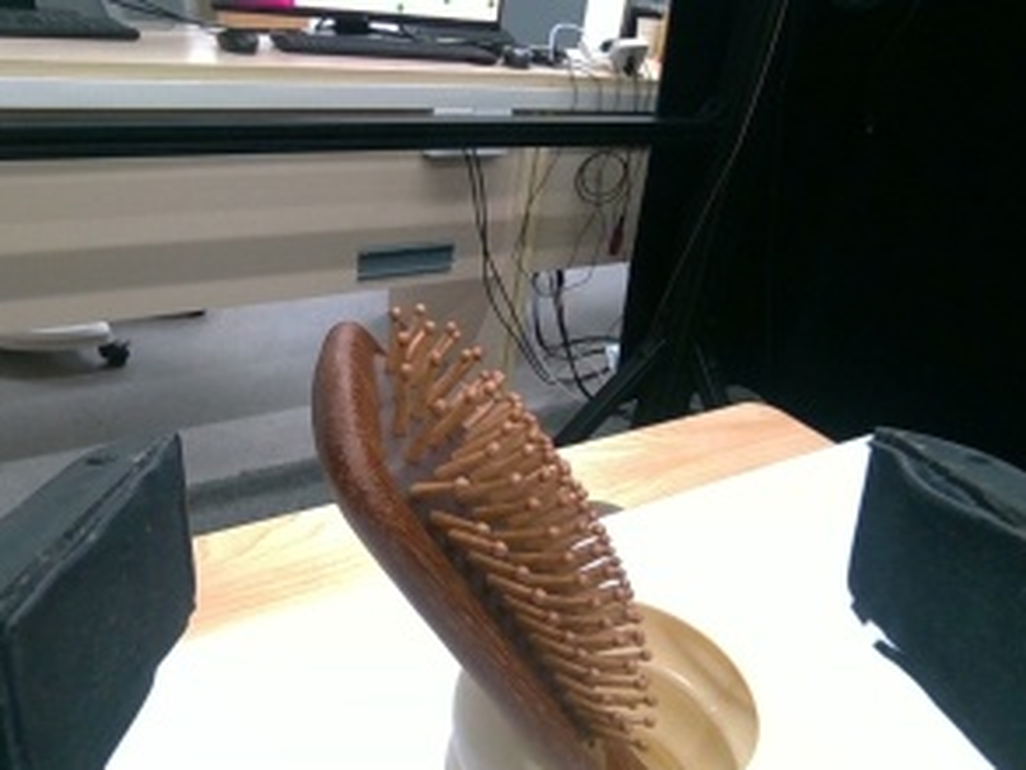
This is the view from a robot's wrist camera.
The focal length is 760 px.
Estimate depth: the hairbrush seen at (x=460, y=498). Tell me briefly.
The hairbrush seen at (x=460, y=498) lies at roughly 14.8 centimetres from the camera.
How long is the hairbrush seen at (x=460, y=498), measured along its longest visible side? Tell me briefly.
The estimated length of the hairbrush seen at (x=460, y=498) is 11.8 centimetres.
